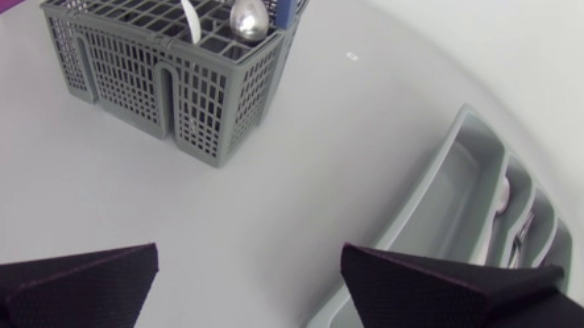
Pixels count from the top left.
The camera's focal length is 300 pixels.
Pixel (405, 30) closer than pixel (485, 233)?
No
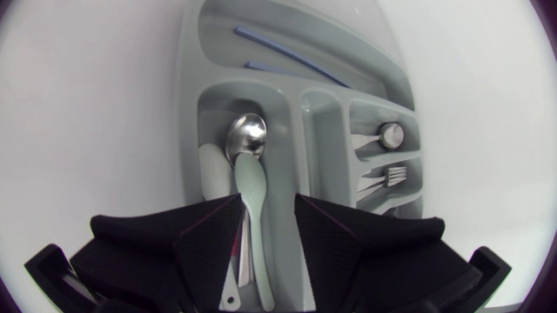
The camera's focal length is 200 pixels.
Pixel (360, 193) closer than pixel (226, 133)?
No
